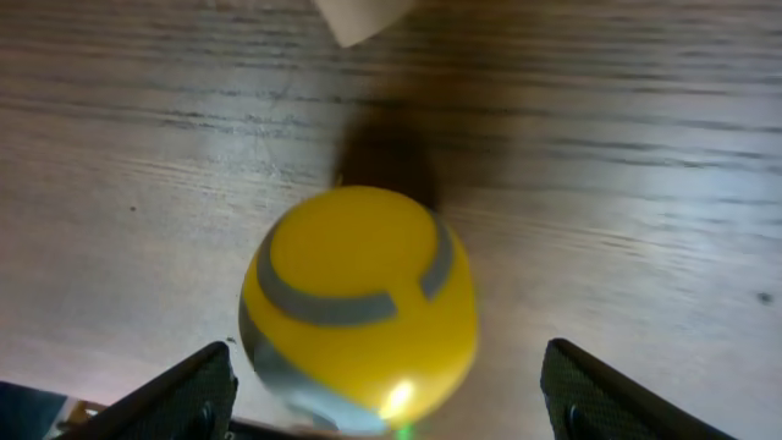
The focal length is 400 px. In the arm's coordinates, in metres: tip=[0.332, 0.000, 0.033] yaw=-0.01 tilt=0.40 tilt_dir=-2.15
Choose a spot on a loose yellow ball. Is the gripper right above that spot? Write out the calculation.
Loose yellow ball: at (361, 300)
Where the gripper would land: (418, 240)
Error right in the image: about -0.004 m
Error up in the image: about 0.029 m, ignoring height (the point only appears below the landing spot because of the viewpoint)
Image right, in the arm's axes = (cos(yaw), sin(yaw)) = (cos(-0.01), sin(-0.01)) = (1.000, -0.010)
Image up, in the arm's axes = (-sin(yaw), cos(yaw)) = (0.010, 1.000)
Move = error right * image right + error up * image up = -0.004 * (1.000, -0.010) + 0.029 * (0.010, 1.000) = (-0.004, 0.029) m
New position = tip + move = (0.332, 0.000) + (-0.004, 0.029) = (0.328, 0.029) m
Distance to move = sqrt((-0.004)^2 + 0.029^2) = 0.029 m
Lined up (within 0.02 m)? 0.029 >= 0.02, so no
